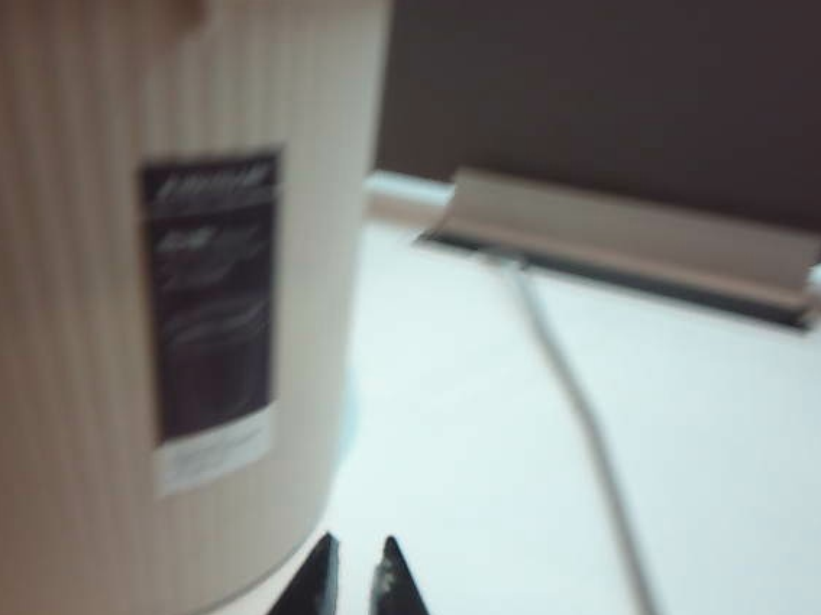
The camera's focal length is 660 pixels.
Input: How big is the low grey rail at (640, 240) along its longest side, in mm? Leave out the unit.
Output: 369
Input: How far is the table at (526, 457) away from the low grey rail at (640, 240), in mm? Leave out the unit.
Output: 370
Input: The low grey rail at (640, 240) is how far from the camera, in mm? Leave out the unit.
Output: 677
